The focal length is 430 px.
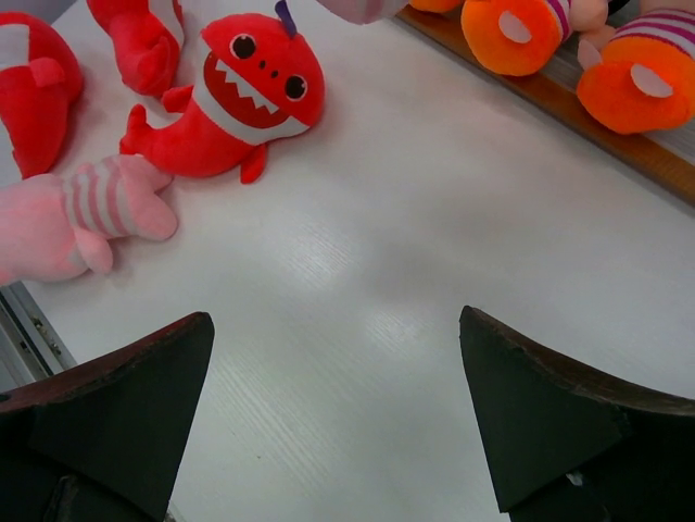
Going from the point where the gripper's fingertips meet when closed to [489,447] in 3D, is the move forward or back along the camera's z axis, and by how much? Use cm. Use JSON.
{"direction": "back", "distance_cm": 3.0}

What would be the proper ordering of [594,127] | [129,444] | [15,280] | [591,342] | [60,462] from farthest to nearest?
[15,280], [594,127], [591,342], [129,444], [60,462]

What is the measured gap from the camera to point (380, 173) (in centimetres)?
41.3

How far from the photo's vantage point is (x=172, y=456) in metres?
0.115

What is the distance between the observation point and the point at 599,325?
1.055 feet

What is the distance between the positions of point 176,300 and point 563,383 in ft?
1.312

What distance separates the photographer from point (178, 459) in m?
0.121

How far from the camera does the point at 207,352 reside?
0.142m

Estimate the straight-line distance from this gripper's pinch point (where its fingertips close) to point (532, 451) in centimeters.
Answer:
7.6

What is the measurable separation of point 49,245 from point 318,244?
0.257 metres

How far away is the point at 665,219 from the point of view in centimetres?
33.6

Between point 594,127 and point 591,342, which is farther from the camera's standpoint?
point 594,127

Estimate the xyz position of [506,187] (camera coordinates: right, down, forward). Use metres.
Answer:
(0.138, -0.068, 0.377)

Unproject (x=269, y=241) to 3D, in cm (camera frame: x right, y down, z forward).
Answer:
(-7.8, -2.2, 41.8)

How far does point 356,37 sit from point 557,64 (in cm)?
21.8

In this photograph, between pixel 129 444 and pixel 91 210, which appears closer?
pixel 129 444

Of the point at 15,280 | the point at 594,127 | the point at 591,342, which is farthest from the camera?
the point at 15,280

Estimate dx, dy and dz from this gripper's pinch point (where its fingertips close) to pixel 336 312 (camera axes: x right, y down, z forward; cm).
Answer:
(-0.7, 2.3, 22.7)

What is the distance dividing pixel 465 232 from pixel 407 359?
0.120 meters

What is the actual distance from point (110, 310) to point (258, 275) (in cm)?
16.6

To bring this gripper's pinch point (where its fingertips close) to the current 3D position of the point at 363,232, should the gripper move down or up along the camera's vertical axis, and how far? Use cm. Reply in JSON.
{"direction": "up", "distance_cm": 4.9}

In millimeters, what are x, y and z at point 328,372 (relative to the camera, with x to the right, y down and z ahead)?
(-18, 90, 360)

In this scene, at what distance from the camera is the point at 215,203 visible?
449 millimetres

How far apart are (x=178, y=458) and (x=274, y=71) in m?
0.353

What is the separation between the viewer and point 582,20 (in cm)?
32.3

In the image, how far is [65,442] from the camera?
2.87 inches

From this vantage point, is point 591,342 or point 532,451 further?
point 591,342
